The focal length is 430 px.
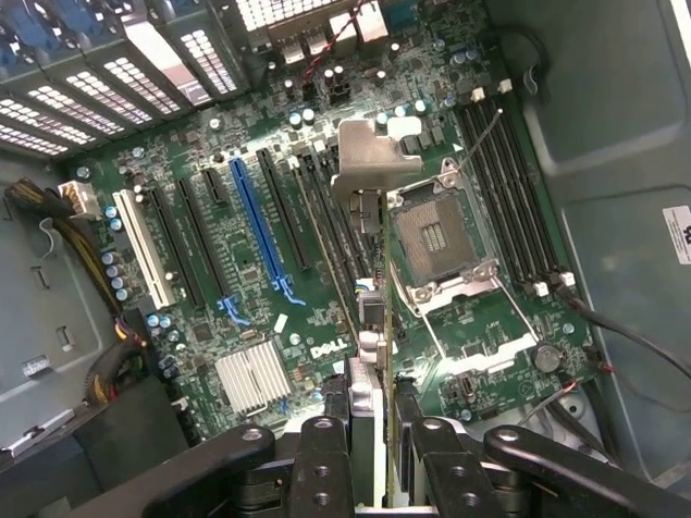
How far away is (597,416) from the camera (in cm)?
34.1

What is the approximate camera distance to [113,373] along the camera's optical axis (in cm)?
24.5

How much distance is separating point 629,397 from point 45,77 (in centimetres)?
40.8

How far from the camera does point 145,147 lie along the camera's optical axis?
0.999 ft

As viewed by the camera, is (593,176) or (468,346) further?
(468,346)

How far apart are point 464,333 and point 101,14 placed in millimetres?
288

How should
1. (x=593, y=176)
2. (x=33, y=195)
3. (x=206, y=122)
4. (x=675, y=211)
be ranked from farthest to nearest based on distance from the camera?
(x=206, y=122), (x=593, y=176), (x=33, y=195), (x=675, y=211)

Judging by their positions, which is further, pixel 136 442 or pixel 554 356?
pixel 554 356

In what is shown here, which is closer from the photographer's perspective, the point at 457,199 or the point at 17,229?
the point at 17,229

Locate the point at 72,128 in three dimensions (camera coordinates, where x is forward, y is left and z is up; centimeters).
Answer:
(26.3, 16.9, 8.1)

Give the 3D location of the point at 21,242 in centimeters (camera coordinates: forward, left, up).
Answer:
(24.4, 18.7, 1.0)

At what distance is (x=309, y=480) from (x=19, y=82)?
22.6 centimetres

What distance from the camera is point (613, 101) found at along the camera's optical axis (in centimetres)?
23.0

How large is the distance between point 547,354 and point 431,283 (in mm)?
103

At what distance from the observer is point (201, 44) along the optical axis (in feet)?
0.734

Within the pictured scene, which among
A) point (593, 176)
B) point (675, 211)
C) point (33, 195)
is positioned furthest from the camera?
point (593, 176)

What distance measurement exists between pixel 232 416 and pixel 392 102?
0.257 metres

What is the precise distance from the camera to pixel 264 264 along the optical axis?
31.0 centimetres

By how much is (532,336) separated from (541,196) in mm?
108

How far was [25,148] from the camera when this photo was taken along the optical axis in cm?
26.3

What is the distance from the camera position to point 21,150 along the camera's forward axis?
0.866ft

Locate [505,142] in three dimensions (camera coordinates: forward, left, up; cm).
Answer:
(31.1, -11.6, 8.5)

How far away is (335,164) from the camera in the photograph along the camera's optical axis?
1.011 feet
